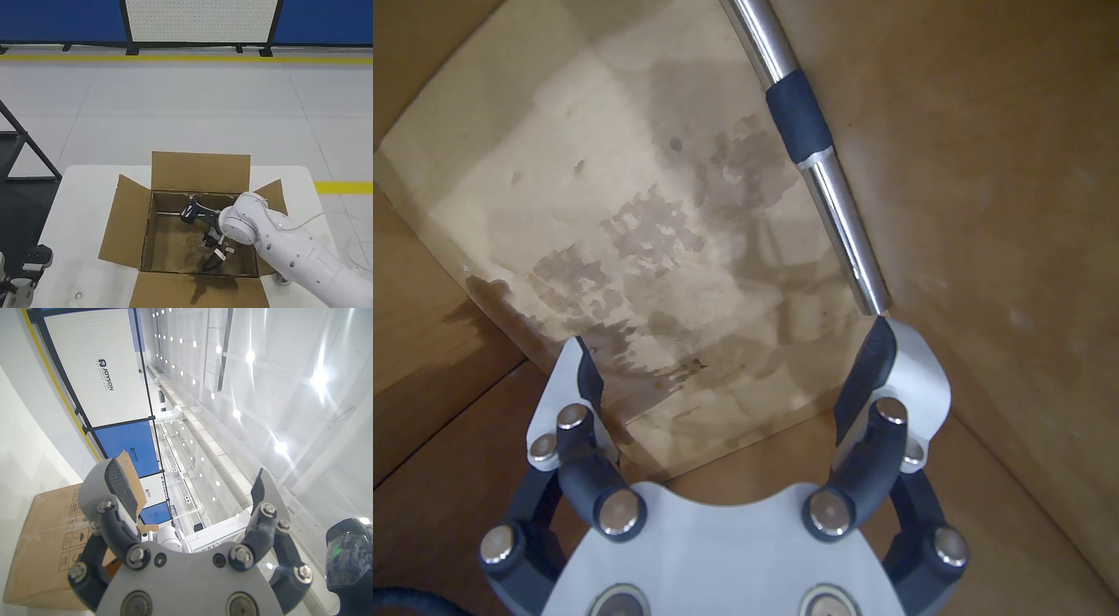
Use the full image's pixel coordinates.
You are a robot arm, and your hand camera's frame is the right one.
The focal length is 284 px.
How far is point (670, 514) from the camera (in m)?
0.060
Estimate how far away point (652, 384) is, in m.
0.193
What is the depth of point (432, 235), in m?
0.151
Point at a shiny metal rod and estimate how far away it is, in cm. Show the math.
Location: (833, 205)
Endpoints: (792, 161), (833, 143)
Apparent size = √((833 − 792)² + (161 − 143)²) = 45 px
Actual size ≈ 2.1 cm
Depth = focal length × actual size ÷ apparent size = 284 × 2.1 ÷ 45 = 13.3 cm
